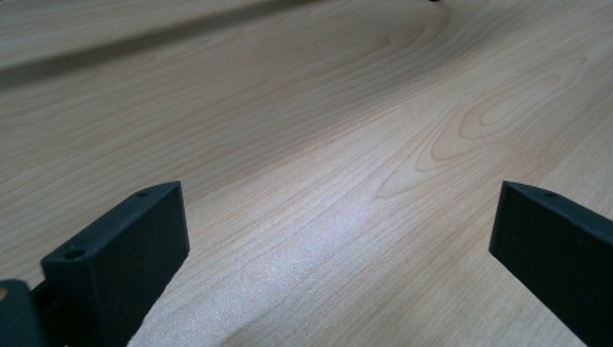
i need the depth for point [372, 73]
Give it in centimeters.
The camera is 30.6 cm from point [372, 73].

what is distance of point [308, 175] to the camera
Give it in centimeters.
Point [308, 175] sits about 19.7 cm away.

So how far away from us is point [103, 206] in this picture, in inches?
Its depth is about 7.1 in.

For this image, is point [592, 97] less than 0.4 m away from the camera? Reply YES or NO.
YES

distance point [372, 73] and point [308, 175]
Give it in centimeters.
About 16.0 cm.

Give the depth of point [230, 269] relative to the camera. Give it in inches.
It's 5.8 in away.

